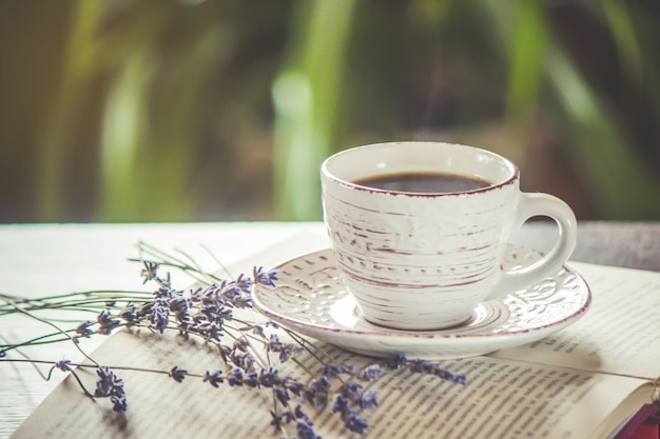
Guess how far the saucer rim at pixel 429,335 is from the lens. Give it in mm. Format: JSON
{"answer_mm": 530}

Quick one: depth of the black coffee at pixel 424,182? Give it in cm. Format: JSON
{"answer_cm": 61.2}

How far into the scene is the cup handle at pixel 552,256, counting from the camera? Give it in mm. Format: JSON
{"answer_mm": 593}

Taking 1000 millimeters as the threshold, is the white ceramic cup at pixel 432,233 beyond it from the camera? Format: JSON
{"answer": false}

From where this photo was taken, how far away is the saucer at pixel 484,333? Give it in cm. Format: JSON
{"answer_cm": 55.6}

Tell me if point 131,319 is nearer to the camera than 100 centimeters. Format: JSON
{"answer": true}

